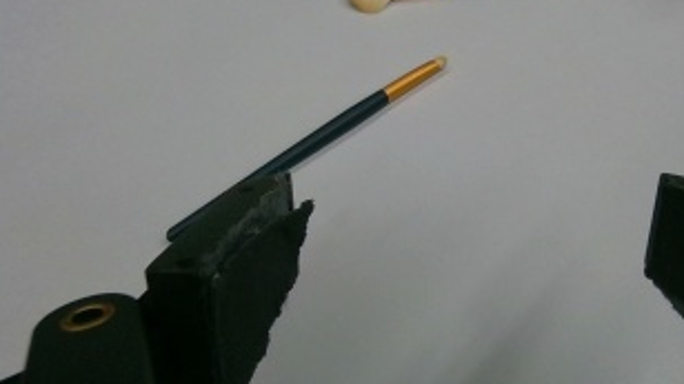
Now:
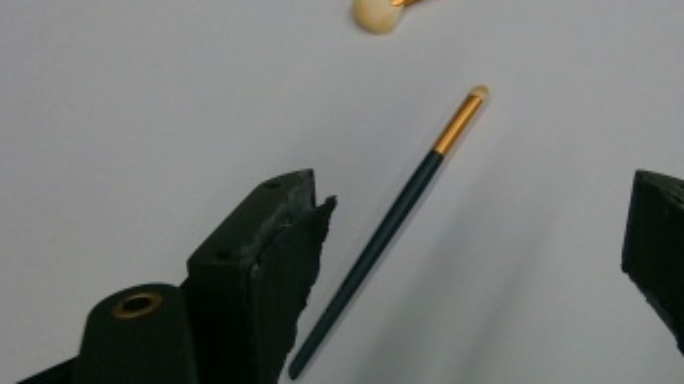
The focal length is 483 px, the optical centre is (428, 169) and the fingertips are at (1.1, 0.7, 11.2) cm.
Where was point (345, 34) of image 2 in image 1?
[337, 11]
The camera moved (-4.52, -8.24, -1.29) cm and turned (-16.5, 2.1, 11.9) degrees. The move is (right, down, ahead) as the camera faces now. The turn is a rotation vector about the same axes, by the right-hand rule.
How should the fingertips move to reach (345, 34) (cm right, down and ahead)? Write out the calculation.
Same point in image 1: (337, 11)
Lens distortion: small
With the camera's turn undone = (337, 11) rotated by (16.5, -2.1, -11.9) degrees = (252, -136)
Shift in y = -136 - 34 = -170 px
Pixels from centre = -136 - 169 = -305 px
Depth = (focal length * move down - pixels from centre * move ahead) / shift = (483 * (-8.24) - (-305) * (-1.29)) / (-170) = (-3979.92 - 393.45) / (-170) = -4373.37 / (-170) = 25.7 cm
Right of the camera = (x - centre x) * depth / focal length = (345 - 428) * 25.7 / 483 = -4.4 cm
Down from the camera = (y - centre y) * depth / focal length = (34 - 169) * 25.7 / 483 = -7.2 cm
From the fingertips = (right, down, depth) - fingertips = (-4.4, -7.2, 25.7) - (1.1, 0.7, 11.2) = (-5.5, -7.9, 14.5) cm
Between the fingers? no
